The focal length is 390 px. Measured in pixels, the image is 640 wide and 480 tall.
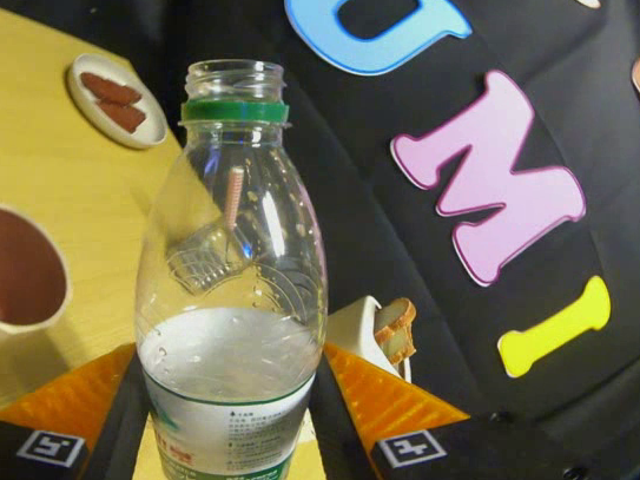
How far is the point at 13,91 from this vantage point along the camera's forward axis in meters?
0.340

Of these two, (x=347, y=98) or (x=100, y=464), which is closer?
(x=100, y=464)

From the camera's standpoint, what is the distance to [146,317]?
10.5 centimetres

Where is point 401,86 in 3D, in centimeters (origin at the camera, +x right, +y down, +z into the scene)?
(16.1, -31.0, 64.5)

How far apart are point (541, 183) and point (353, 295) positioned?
438mm

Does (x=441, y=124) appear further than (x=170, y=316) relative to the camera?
Yes

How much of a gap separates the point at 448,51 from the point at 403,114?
0.574ft

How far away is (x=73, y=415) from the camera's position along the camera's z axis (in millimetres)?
82

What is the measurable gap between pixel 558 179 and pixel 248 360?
29.32 inches

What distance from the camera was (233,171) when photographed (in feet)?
0.324

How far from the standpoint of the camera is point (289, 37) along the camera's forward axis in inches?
25.77

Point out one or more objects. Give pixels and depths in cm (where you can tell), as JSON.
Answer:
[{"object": "clear plastic bottle", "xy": [229, 283]}, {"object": "small round coaster", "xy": [116, 102], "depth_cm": 52.1}]

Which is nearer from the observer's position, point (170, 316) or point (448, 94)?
point (170, 316)

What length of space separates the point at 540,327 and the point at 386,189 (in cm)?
47.7

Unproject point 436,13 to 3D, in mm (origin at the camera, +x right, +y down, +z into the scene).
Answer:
(256, -480, 606)

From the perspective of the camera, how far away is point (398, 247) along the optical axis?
70.2 centimetres

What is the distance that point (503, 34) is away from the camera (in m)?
0.601

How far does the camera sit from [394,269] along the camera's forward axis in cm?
71.1
